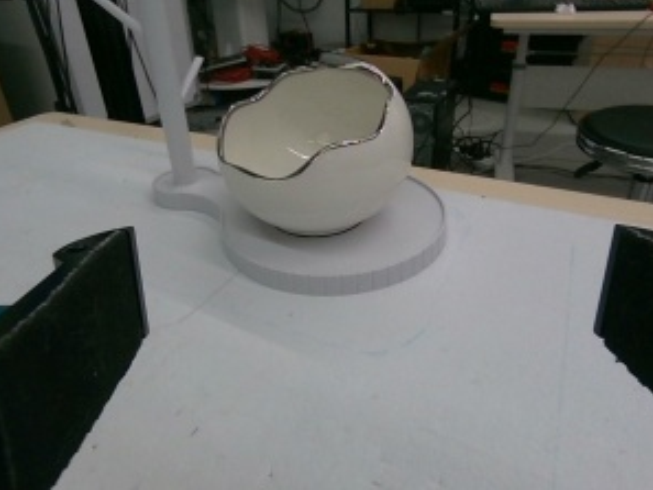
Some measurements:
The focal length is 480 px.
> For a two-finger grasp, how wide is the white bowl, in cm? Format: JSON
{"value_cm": 12.7}
